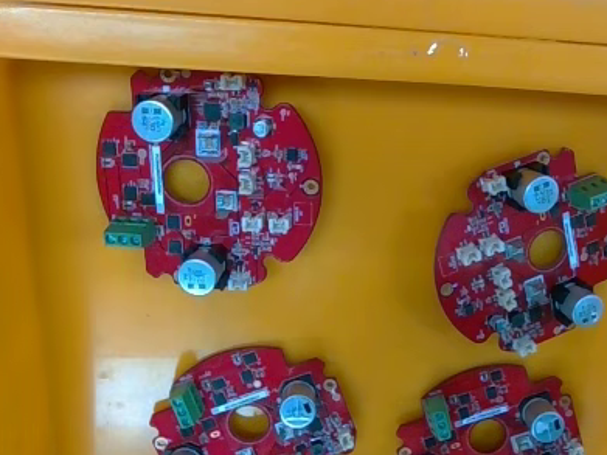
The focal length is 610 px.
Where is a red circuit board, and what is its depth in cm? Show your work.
Position in the image: (590, 247)
Edge pixels: (445, 311), (579, 211)
Apparent span = √((579 - 445)² + (311 - 211)²) = 167 px
Real span ≈ 7.5 cm
Depth = focal length · real span / apparent span = 610 · 7.5 / 167 = 27.4 cm
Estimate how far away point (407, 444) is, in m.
0.302
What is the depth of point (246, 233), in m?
0.249
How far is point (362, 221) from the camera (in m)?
0.265
